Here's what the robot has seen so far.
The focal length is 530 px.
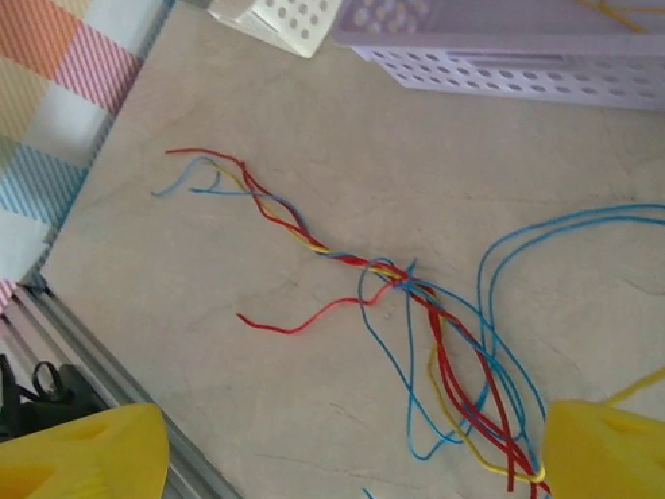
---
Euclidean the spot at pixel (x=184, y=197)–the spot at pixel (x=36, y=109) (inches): 11.4
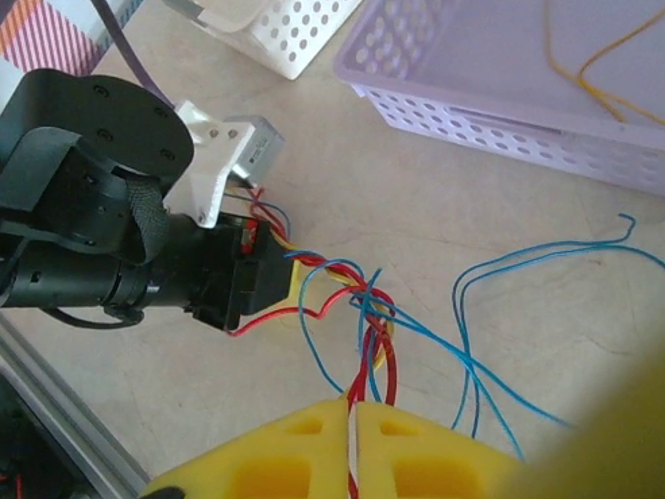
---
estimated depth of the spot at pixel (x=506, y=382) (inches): 12.3
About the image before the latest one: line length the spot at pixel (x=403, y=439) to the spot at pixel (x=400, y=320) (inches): 2.8
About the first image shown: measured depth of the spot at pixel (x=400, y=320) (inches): 13.6
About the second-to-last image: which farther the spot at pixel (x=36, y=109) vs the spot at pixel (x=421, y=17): spot at pixel (x=36, y=109)
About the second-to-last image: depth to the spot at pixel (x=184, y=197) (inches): 21.3
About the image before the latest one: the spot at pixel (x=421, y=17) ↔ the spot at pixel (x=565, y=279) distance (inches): 8.9
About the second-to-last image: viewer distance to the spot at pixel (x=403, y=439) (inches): 12.6
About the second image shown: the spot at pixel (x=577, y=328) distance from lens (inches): 12.0
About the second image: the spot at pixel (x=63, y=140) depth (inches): 8.0
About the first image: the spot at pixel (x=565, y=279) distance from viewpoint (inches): 11.4
